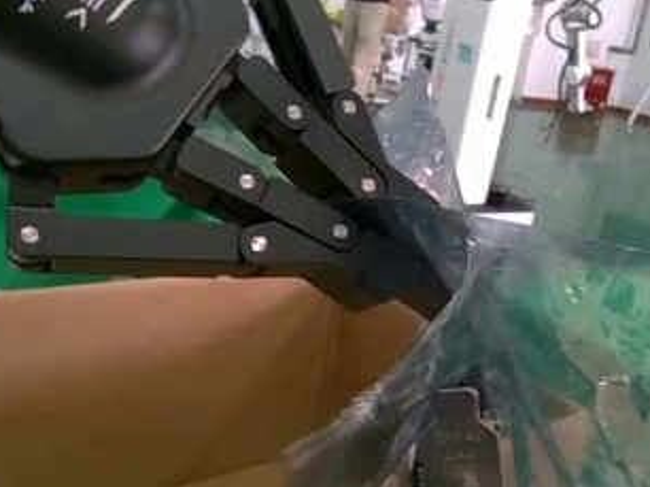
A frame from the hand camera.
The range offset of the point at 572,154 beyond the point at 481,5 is 124.2 inches.
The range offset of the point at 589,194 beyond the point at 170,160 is 193.2 inches.
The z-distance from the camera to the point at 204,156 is 8.3 inches.
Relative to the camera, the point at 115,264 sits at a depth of 8.0 inches.
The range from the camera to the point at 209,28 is 8.3 inches.
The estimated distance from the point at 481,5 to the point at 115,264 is 122.6 inches.
